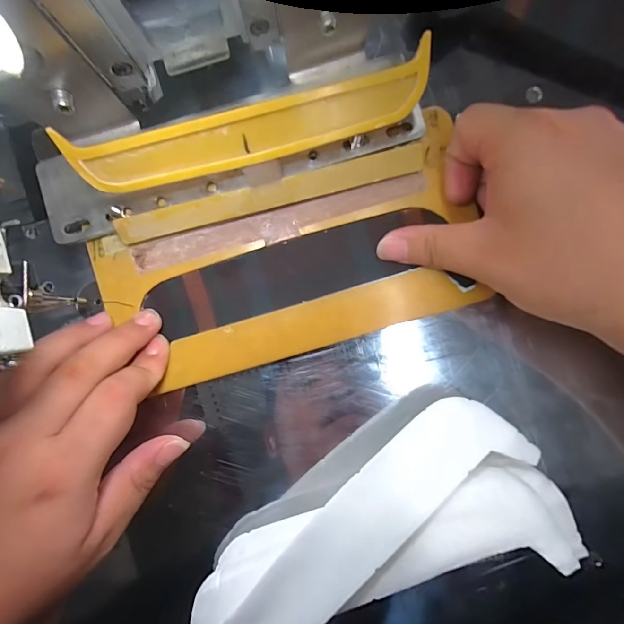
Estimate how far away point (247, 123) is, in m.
0.19
